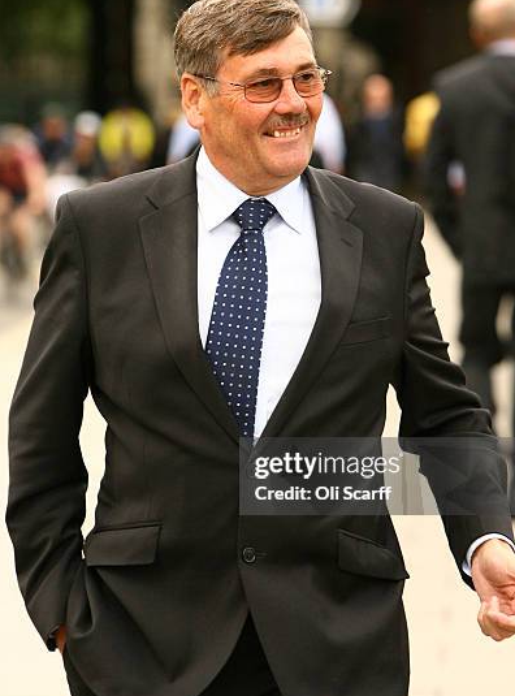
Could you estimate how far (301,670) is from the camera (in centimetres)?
306

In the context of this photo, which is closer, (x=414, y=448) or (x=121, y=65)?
(x=414, y=448)

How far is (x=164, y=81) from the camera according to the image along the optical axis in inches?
1789

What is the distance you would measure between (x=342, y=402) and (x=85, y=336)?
1.39ft

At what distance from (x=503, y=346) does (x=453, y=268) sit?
11563 millimetres

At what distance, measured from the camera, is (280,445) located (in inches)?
121

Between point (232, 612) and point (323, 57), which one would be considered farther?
point (323, 57)

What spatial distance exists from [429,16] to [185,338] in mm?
44441

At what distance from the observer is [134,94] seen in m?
41.0

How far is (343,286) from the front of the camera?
10.3 feet

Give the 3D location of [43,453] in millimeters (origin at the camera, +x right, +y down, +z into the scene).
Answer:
(-343, 169, 3218)

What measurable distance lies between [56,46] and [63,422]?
7203 centimetres

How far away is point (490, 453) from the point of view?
3.27m

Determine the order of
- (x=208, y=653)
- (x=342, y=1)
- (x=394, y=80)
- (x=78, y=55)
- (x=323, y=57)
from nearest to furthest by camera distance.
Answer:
(x=208, y=653) → (x=342, y=1) → (x=323, y=57) → (x=394, y=80) → (x=78, y=55)

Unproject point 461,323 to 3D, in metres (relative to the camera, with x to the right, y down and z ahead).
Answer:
(0.89, -0.11, 8.81)

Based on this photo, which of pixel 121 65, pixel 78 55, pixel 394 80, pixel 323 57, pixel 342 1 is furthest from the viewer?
pixel 78 55

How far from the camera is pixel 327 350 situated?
309 centimetres

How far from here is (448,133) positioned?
28.3ft

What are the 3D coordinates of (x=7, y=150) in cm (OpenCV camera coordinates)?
(-264, -208, 2119)

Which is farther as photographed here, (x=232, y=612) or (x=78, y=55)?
(x=78, y=55)

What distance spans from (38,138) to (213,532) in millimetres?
34647

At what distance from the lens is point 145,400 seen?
3.09 meters

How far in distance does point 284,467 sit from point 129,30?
40.1 m
